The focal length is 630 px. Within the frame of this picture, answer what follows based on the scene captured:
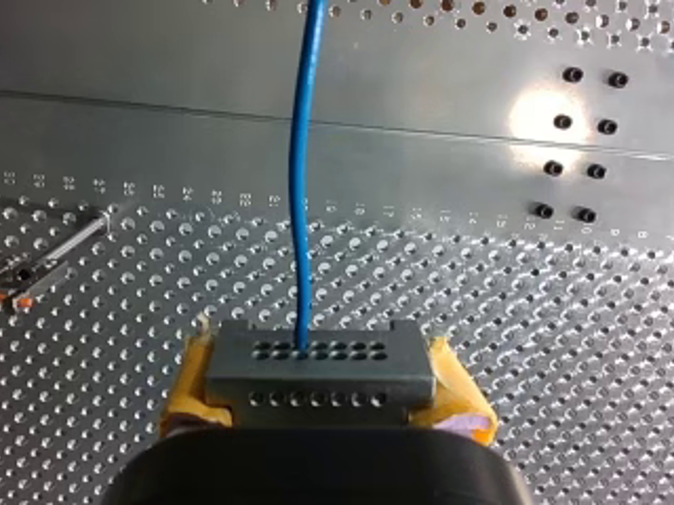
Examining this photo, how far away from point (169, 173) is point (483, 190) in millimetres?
215

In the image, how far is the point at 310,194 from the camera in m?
0.438

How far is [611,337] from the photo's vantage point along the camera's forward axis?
1.574 feet

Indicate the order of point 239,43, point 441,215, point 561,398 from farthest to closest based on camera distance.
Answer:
point 561,398, point 441,215, point 239,43

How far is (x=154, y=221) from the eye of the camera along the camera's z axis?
43.8 centimetres

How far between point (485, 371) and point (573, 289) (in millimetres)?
88

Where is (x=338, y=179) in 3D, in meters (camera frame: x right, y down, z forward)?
(0.001, -0.050, 0.436)

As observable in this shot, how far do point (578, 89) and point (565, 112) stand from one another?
0.053ft

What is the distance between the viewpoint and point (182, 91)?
41.5 centimetres

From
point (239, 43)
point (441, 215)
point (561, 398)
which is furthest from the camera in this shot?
point (561, 398)

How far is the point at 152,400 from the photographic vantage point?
47.8 centimetres

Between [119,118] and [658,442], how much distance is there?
47.1 cm

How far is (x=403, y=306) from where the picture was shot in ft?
1.525

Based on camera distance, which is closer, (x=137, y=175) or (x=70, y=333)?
(x=137, y=175)

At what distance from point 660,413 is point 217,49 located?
0.424 metres

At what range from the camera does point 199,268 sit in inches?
17.74

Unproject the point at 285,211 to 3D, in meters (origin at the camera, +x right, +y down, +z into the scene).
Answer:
(-0.036, -0.029, 0.440)

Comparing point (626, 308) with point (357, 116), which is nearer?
point (357, 116)

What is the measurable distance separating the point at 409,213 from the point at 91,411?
28.4 cm

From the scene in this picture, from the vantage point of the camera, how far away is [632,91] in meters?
0.430

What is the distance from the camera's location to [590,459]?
50.9cm

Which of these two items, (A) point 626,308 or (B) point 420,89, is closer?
(B) point 420,89

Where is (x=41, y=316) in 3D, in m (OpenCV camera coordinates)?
(-0.215, 0.047, 0.453)
